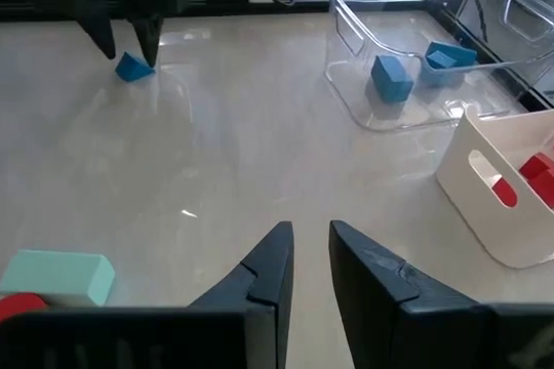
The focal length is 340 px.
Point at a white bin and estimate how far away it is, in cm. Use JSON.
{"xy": [528, 235], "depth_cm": 25.3}
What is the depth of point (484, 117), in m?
0.420
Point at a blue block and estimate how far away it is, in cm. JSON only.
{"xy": [131, 70], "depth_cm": 39.6}
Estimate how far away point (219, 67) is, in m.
0.436
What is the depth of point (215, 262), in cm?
27.0
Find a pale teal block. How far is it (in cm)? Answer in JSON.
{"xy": [70, 277], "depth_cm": 22.5}
